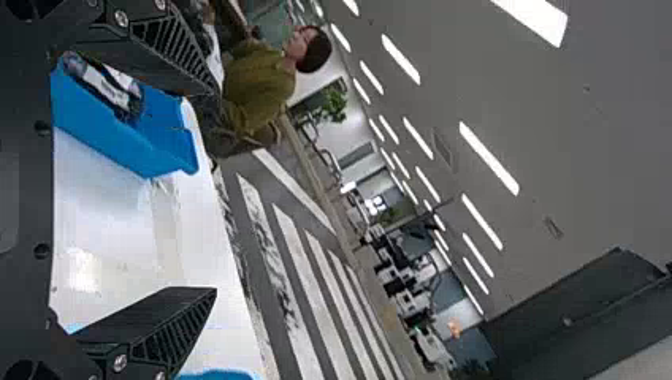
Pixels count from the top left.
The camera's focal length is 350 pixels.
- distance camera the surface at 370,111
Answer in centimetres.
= 834.2
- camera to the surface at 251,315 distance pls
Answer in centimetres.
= 224.0
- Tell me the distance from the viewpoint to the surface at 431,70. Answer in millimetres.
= 4958
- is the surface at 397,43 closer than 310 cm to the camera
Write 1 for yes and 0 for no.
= 0
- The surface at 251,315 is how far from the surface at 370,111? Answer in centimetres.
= 679.5
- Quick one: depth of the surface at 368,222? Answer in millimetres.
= 8943
